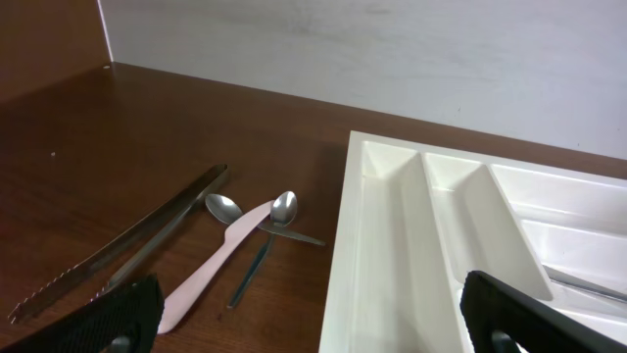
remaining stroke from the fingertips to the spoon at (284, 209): 211 millimeters
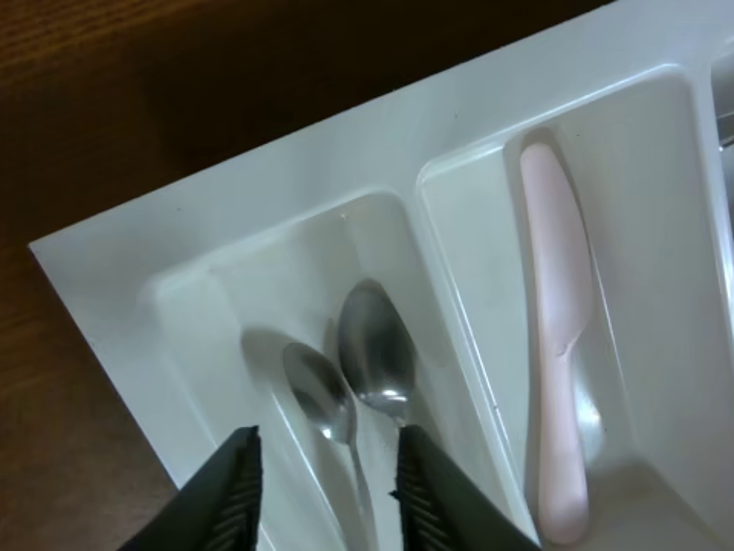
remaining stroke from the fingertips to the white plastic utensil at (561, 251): 101 millimeters
